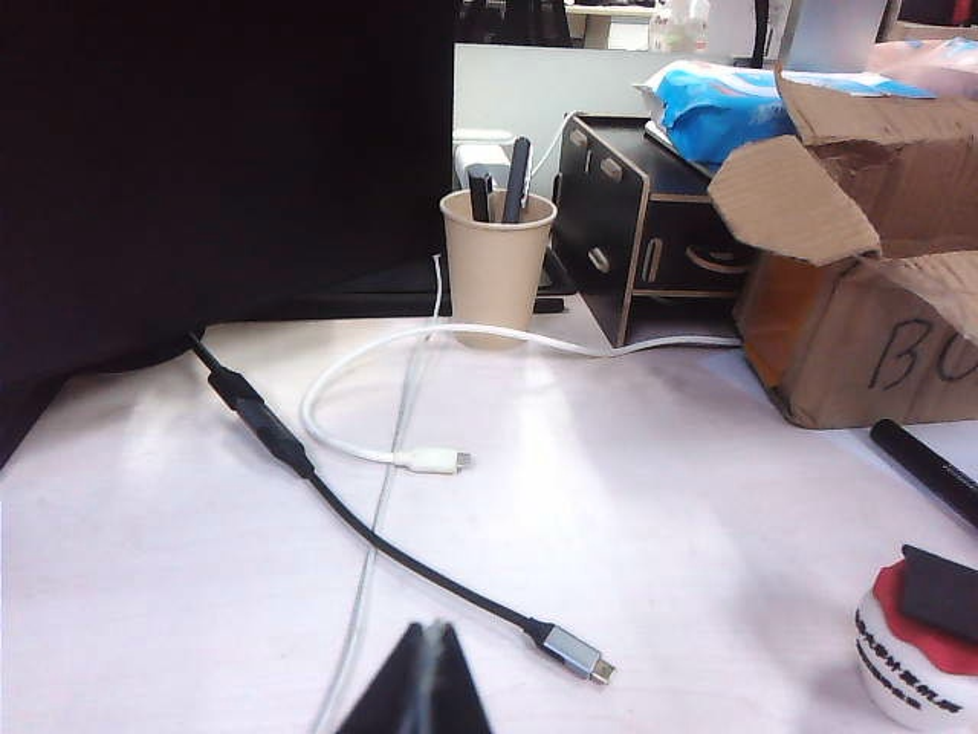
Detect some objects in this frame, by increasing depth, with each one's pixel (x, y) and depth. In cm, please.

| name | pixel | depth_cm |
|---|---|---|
| black usb-c cable | [586, 661] | 25.8 |
| black monitor | [168, 168] | 32.8 |
| cardboard box | [859, 306] | 35.5 |
| black marker | [952, 487] | 35.6 |
| white usb-c cable | [417, 459] | 35.8 |
| black desktop organizer | [637, 230] | 43.5 |
| brown paper cup | [495, 269] | 43.9 |
| blue wipes package | [708, 110] | 45.0 |
| black pen | [479, 178] | 45.6 |
| black pen | [518, 176] | 46.6 |
| white power adapter | [472, 146] | 60.2 |

